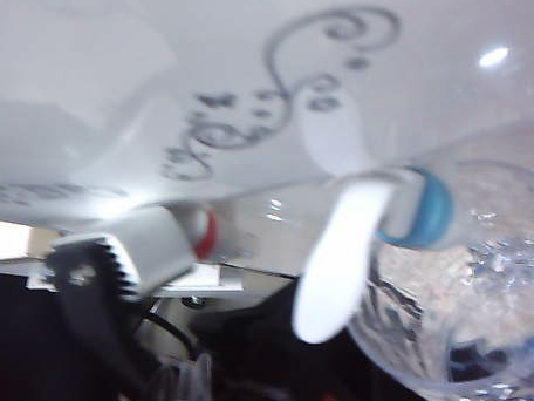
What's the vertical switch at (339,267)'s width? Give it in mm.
18 mm

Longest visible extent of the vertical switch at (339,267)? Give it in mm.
49 mm

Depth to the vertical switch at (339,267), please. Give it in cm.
14.8 cm

